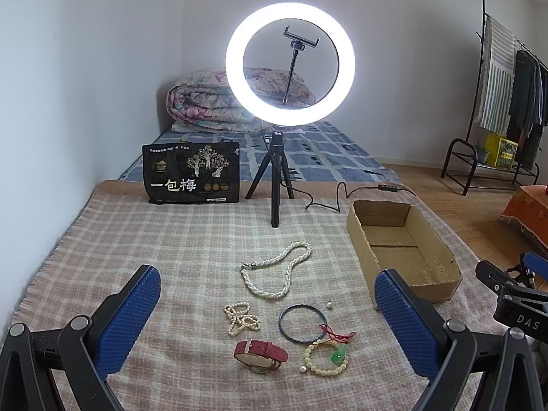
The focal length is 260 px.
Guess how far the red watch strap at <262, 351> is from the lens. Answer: 25.0 cm.
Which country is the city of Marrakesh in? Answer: Marrakesh is in Morocco.
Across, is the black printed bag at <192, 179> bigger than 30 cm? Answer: No.
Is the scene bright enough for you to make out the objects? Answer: Yes, the room is well lit and the objects are easy to make out.
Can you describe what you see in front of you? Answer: I see a bed with a plaid cover holding some bracelets and beaded jewelry, an open cardboard box, a black printed bag and a lit ring light on a tripod, with gripper fingers in the foreground and a clothes rack in the background.
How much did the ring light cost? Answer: I can't tell its price from a photo.
